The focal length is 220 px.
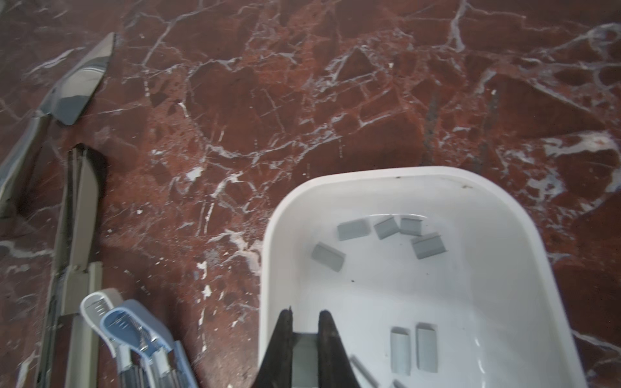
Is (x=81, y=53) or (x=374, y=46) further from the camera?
(x=81, y=53)

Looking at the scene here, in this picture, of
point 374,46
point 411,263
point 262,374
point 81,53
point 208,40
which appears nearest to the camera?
point 262,374

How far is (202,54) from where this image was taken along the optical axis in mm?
306

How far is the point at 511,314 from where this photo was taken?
0.138 metres

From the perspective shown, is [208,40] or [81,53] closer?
[208,40]

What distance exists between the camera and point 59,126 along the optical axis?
32.6 centimetres

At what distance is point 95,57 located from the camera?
0.338 m

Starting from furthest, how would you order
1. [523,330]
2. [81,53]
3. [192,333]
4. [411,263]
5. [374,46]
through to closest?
1. [81,53]
2. [374,46]
3. [192,333]
4. [411,263]
5. [523,330]

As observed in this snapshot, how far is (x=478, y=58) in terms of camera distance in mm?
226

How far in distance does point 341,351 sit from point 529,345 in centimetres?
13.8

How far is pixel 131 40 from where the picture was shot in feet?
1.130

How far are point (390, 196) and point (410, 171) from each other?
37 mm

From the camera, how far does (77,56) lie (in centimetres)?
36.2

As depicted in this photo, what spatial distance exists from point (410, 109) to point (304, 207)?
0.501ft

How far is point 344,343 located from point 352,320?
0.018 m

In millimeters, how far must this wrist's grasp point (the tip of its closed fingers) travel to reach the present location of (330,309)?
107

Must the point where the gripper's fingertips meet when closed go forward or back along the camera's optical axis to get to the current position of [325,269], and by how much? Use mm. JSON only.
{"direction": "forward", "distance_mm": 104}

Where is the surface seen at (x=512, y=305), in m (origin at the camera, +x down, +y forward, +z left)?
(0.064, 0.136, -0.132)

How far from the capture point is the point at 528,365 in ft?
0.419

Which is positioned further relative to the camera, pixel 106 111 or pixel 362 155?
pixel 106 111

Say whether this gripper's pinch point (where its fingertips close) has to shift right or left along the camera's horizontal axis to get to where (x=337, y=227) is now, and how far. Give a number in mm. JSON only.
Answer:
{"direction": "right", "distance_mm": 33}

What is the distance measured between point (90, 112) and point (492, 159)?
0.507 metres

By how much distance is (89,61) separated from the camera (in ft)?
1.091

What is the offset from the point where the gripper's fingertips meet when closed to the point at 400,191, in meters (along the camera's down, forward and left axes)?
(-0.053, 0.071, -0.075)

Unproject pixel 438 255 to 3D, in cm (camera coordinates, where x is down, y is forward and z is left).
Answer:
(4.7, 18.3, -11.4)

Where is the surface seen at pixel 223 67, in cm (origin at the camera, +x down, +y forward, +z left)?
(-16.0, 29.2, 10.5)

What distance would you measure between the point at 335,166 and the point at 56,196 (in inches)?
14.49
